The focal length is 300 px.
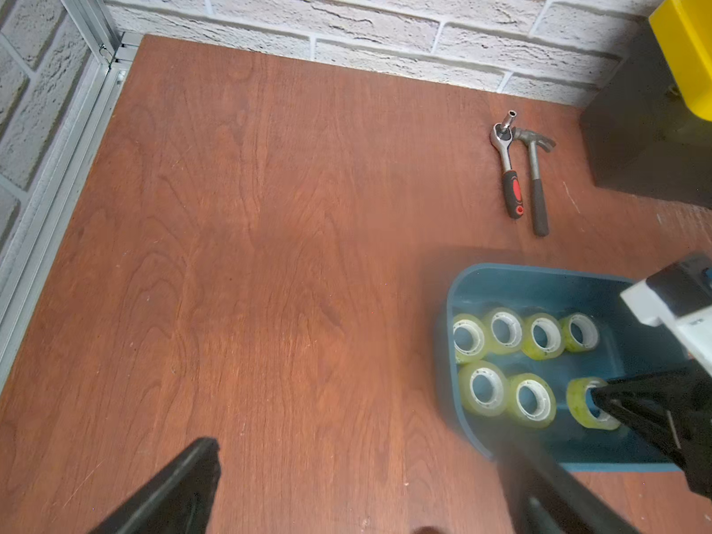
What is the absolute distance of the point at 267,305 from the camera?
1.040ft

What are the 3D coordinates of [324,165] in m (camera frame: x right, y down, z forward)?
(-0.041, -0.124, 0.395)

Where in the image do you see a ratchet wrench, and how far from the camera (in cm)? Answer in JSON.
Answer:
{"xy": [511, 180], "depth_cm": 40.5}

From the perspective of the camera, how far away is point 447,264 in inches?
14.24

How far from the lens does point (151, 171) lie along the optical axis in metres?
0.36

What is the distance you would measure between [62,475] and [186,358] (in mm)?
117

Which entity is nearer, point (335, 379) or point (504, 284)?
point (335, 379)

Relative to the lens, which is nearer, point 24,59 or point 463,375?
point 463,375

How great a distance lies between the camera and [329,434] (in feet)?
0.92

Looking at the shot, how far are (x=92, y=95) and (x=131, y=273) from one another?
0.28 metres

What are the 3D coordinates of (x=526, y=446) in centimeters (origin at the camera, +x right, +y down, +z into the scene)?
(4.9, 4.8, 8.3)

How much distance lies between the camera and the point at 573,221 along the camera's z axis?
41.2 cm

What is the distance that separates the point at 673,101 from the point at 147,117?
62.2 centimetres

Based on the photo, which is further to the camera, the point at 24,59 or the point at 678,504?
the point at 24,59

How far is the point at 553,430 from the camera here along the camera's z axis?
0.991ft

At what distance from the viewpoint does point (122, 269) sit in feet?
1.03

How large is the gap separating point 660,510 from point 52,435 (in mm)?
568

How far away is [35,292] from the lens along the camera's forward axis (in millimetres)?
319
